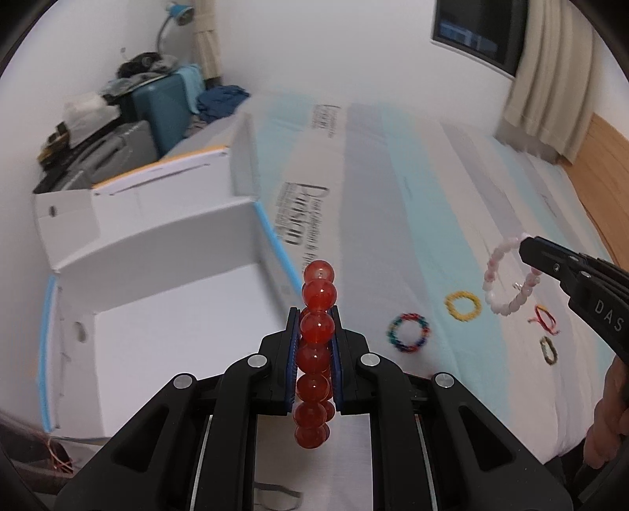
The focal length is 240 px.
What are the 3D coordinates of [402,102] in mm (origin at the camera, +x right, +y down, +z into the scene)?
(420, -729, 903)

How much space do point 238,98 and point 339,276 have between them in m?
0.945

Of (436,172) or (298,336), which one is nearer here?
(298,336)

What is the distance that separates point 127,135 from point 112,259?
22.11 inches

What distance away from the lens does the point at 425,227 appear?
0.471 metres

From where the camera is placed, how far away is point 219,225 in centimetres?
30.1

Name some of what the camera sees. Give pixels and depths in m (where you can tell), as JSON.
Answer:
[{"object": "bed", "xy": [393, 204], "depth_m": 0.514}, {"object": "red string bracelet", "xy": [545, 319]}, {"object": "colorful band", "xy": [408, 333]}, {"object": "red bead bracelet", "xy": [317, 326]}, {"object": "yellow band", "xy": [463, 306]}, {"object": "white box", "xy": [165, 334], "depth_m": 0.283}]

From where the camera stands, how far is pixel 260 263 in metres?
0.379

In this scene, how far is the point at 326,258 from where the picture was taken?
15.59 inches

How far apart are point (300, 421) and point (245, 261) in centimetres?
30.4

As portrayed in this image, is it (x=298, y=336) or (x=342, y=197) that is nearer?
(x=298, y=336)

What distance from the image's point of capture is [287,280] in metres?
0.246

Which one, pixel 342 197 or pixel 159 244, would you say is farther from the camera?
pixel 342 197

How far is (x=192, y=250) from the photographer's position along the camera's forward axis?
307 millimetres

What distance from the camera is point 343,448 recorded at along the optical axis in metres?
0.213

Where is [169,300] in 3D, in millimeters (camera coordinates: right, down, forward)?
(-218, 65, 319)

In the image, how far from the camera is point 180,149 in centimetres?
67.8

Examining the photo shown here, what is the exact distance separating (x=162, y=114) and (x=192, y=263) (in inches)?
27.51
